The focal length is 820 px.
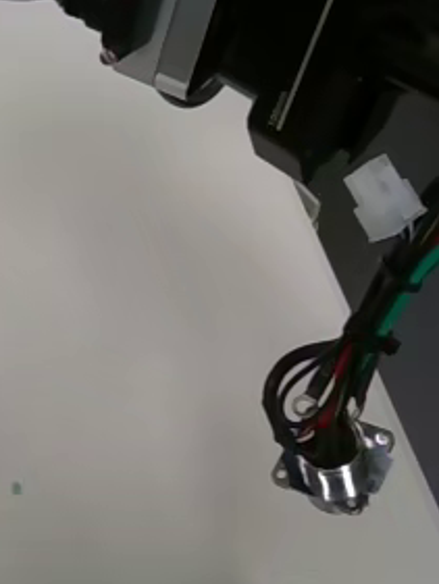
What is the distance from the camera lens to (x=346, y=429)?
267 millimetres

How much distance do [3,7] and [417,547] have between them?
71.7cm

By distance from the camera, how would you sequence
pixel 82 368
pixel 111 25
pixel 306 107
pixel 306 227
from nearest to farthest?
pixel 111 25 < pixel 306 107 < pixel 82 368 < pixel 306 227

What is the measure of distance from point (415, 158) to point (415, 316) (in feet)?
2.394

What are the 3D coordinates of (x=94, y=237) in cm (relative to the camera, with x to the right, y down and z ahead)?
(-10.3, -4.4, 66.9)

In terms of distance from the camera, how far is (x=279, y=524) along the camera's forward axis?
0.518 m

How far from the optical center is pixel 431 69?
0.852ft

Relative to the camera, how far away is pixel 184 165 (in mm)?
784

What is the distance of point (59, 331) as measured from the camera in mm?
582

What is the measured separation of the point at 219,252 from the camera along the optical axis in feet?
2.306

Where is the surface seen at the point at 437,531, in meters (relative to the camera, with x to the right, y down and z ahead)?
(0.145, 0.160, 0.551)

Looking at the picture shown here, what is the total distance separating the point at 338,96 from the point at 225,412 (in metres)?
0.338

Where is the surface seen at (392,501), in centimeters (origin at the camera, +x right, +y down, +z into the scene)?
(11.6, 14.3, 56.0)

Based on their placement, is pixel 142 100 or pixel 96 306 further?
pixel 142 100

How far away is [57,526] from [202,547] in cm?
8.9

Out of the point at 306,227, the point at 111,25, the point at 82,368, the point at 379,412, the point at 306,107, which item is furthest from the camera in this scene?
the point at 306,227

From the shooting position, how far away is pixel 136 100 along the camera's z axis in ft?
2.772

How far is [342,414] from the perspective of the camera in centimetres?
26.3

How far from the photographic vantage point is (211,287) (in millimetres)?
666

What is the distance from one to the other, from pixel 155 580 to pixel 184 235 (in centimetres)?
32.2

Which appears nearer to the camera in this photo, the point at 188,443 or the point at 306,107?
the point at 306,107

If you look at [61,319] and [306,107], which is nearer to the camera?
[306,107]

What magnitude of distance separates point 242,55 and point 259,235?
45.4cm
